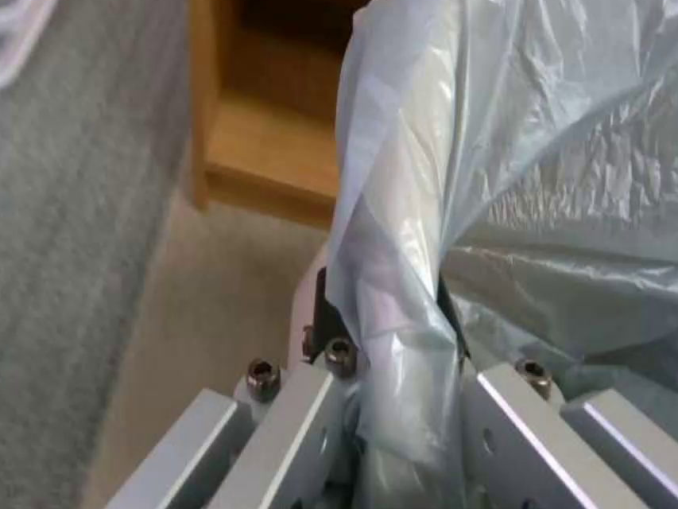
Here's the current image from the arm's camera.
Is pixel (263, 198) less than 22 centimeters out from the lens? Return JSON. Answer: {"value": false}
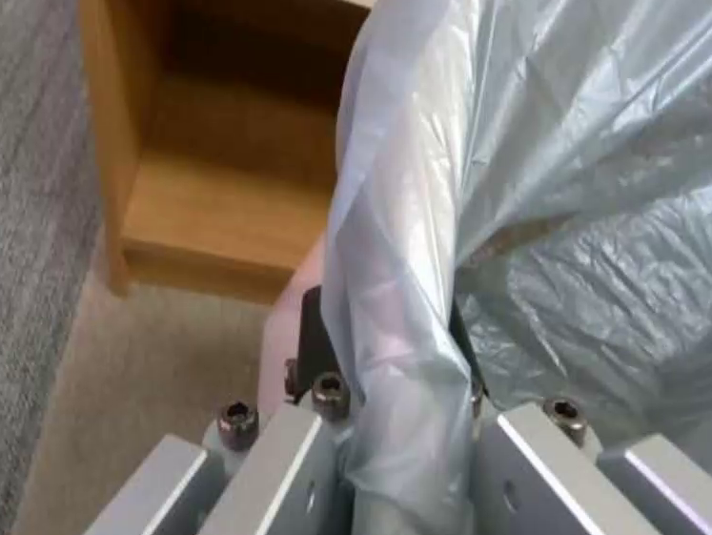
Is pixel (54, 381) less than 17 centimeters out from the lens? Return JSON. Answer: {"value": false}
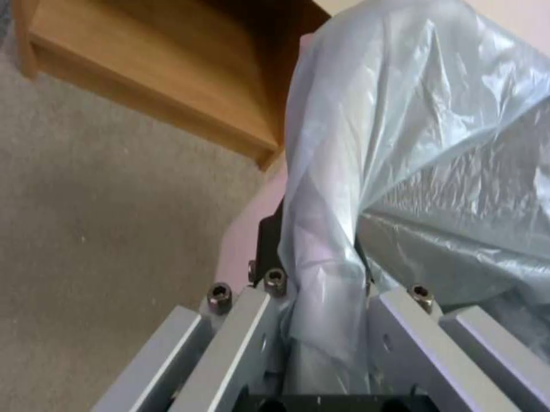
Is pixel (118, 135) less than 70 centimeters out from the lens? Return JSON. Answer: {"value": true}
